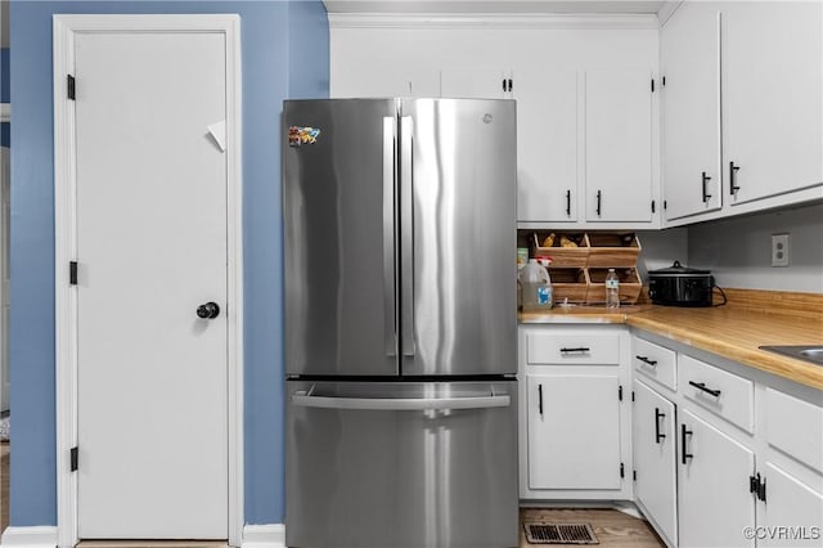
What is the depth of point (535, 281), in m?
2.326
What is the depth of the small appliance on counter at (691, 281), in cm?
230.1
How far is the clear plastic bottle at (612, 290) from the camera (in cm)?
245.7
